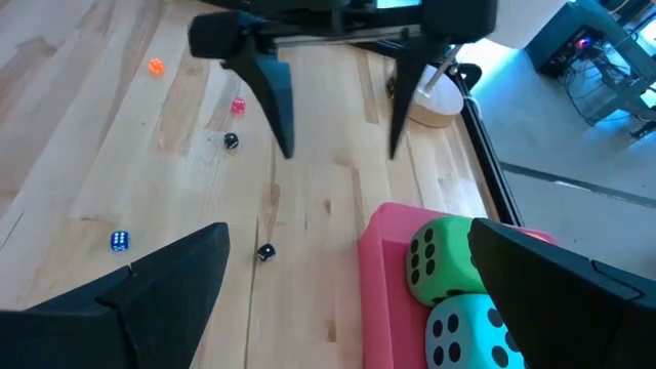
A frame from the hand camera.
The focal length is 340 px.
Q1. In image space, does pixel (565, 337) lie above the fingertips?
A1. No.

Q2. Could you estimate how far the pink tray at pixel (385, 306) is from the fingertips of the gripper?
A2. 8.2 inches.

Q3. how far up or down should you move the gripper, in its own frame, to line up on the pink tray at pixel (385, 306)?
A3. Down 5.8 inches.

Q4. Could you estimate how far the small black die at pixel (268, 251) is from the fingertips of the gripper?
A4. 9.7 inches.

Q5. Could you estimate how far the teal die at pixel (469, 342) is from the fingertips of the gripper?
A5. 9.7 inches.

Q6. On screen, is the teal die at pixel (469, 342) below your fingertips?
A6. Yes.

